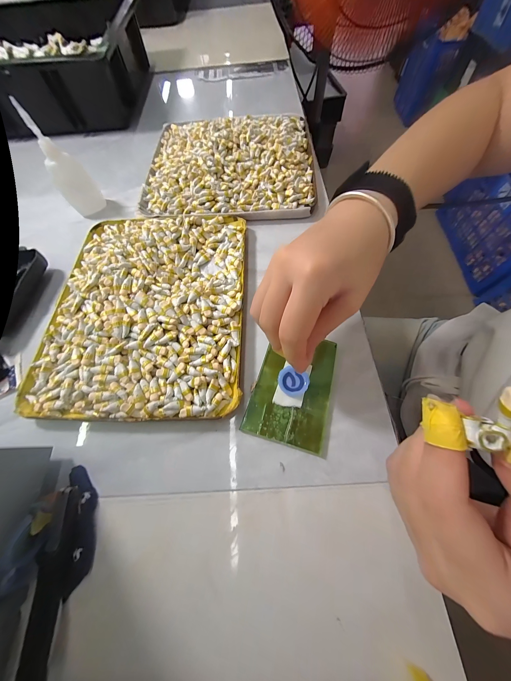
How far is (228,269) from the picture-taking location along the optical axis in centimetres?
25.8

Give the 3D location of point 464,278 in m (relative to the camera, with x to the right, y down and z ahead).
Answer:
(0.978, -0.289, 1.058)

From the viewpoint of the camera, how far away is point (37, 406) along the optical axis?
199mm

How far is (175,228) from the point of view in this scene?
0.876 feet

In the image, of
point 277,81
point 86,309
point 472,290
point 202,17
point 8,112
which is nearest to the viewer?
point 86,309

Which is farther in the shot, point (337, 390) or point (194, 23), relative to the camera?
point (194, 23)

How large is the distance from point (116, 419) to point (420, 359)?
1.301 ft

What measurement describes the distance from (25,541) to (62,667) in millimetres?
77

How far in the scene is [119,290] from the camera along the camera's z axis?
233mm

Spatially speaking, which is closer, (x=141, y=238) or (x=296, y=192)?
(x=141, y=238)

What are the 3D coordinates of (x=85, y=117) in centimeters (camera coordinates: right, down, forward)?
(-29.0, -38.1, 38.6)

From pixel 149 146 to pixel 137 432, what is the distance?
1.478 ft

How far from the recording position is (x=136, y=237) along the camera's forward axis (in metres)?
0.263

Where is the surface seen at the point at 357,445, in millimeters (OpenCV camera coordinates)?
(85, 87, 187)

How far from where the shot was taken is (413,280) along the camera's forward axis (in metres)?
1.138

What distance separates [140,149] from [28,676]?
1.927 ft

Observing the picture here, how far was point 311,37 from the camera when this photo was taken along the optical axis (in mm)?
514

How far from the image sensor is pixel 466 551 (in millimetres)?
87

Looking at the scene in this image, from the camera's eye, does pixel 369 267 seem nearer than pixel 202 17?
Yes

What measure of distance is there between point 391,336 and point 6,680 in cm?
53.5

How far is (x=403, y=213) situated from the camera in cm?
16.9

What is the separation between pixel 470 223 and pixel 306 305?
138.3cm

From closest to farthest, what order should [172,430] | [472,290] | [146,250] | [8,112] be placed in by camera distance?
[172,430], [146,250], [8,112], [472,290]
